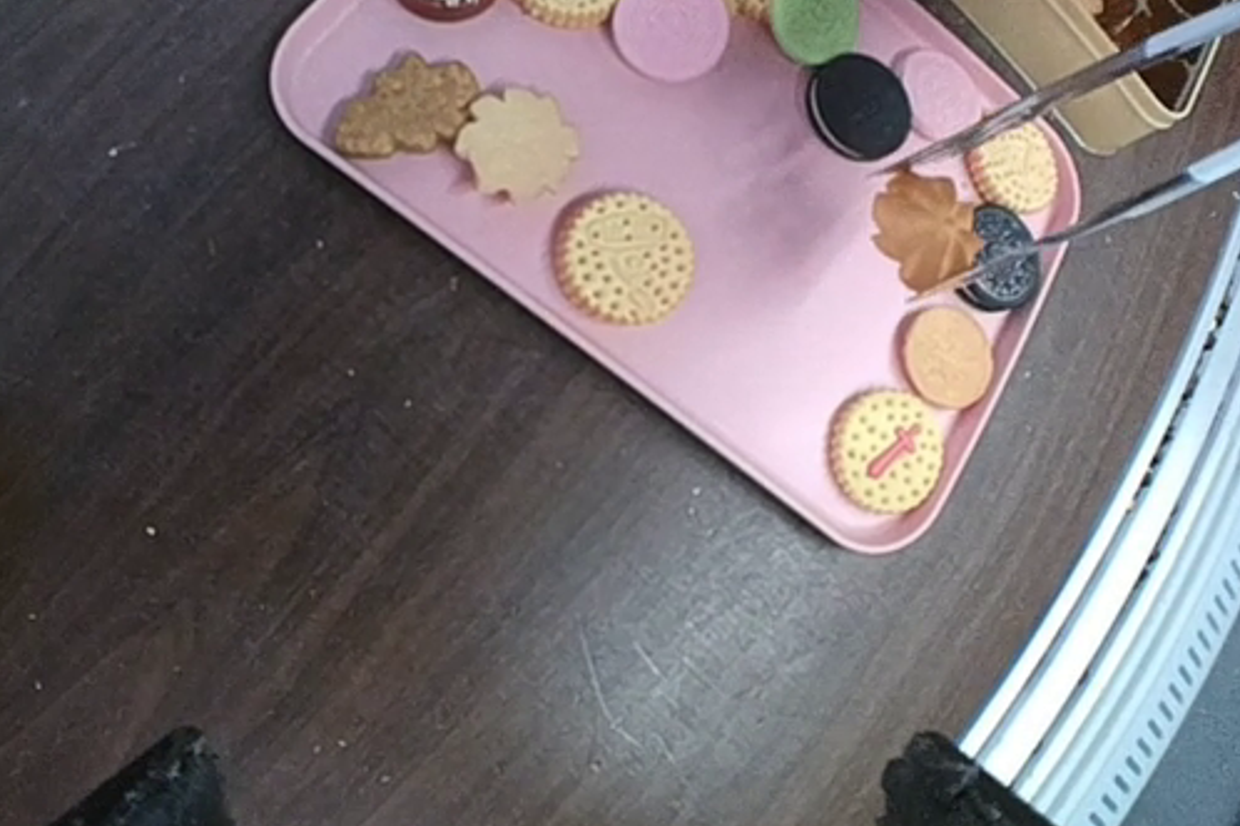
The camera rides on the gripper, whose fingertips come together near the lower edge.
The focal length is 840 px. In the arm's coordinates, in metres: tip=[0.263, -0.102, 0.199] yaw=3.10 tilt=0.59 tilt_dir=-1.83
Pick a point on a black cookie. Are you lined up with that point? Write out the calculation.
Black cookie: pixel (860, 108)
Going straight down, the gripper lands at: (477, 595)
Error right in the image ≈ 0.151 m
Error up in the image ≈ 0.187 m
Image right, in the arm's axes = (cos(yaw), sin(yaw)) = (cos(3.10), sin(3.10)) = (-0.999, 0.042)
Image up, in the arm's axes = (-sin(yaw), cos(yaw)) = (-0.042, -0.999)
Move = error right · image right + error up · image up = 0.151 · (-0.999, 0.042) + 0.187 · (-0.042, -0.999) = (-0.159, -0.180) m
Goal = tip + move = (0.263, -0.102) + (-0.159, -0.180) = (0.104, -0.282) m
Distance to move = √((-0.159)² + (-0.180)²) = 0.240 m
Lined up (within 0.02 m)? 0.240 ≥ 0.02, so no
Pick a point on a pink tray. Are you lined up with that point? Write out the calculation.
Pink tray: pixel (783, 332)
Going straight down, the gripper lands at: (477, 595)
Error right in the image ≈ 0.113 m
Error up in the image ≈ 0.095 m
Image right, in the arm's axes = (cos(yaw), sin(yaw)) = (cos(3.10), sin(3.10)) = (-0.999, 0.042)
Image up, in the arm's axes = (-sin(yaw), cos(yaw)) = (-0.042, -0.999)
Move = error right · image right + error up · image up = 0.113 · (-0.999, 0.042) + 0.095 · (-0.042, -0.999) = (-0.117, -0.090) m
Goal = tip + move = (0.263, -0.102) + (-0.117, -0.090) = (0.146, -0.192) m
Distance to move = √((-0.117)² + (-0.090)²) = 0.148 m
Lined up (within 0.02 m)? 0.148 ≥ 0.02, so no
